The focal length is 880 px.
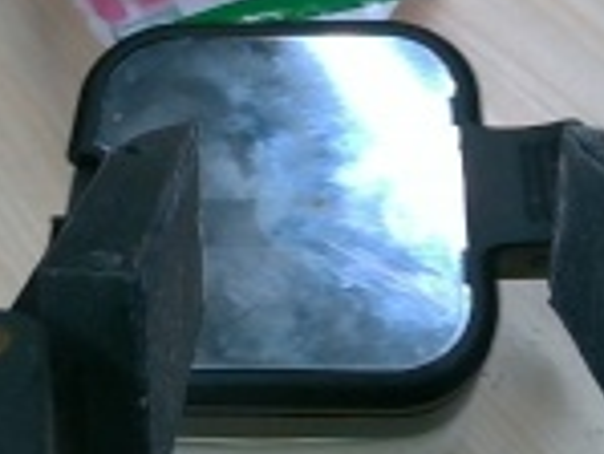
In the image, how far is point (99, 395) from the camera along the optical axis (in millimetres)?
75

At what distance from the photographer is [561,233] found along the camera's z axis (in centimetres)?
9.9

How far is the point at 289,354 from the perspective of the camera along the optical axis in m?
0.140

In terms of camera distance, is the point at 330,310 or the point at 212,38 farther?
the point at 212,38

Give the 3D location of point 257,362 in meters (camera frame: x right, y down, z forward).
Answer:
(-0.007, 0.021, 0.139)

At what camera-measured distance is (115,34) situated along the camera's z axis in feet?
0.707

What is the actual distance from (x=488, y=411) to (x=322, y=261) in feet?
0.304

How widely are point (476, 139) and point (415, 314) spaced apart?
3.4cm

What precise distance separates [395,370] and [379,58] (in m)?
0.058

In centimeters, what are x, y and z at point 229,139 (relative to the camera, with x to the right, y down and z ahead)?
(-1.3, -1.6, 15.6)

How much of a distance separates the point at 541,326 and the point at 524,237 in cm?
8.8

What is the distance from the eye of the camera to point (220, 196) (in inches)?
5.96

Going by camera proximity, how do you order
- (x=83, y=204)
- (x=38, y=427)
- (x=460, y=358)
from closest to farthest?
1. (x=38, y=427)
2. (x=83, y=204)
3. (x=460, y=358)

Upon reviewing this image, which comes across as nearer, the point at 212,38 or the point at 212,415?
the point at 212,415

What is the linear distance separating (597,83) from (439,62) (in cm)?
11.9

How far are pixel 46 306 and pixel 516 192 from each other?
96mm

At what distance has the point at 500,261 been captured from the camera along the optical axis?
0.148m

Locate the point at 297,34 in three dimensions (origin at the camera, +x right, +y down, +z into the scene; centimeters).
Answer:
(-0.1, -3.7, 16.4)

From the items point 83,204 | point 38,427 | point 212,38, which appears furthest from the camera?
point 212,38

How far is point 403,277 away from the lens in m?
0.144

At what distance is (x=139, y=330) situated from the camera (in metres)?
0.074

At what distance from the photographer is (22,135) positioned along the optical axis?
0.264m

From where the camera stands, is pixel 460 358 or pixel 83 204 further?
pixel 460 358
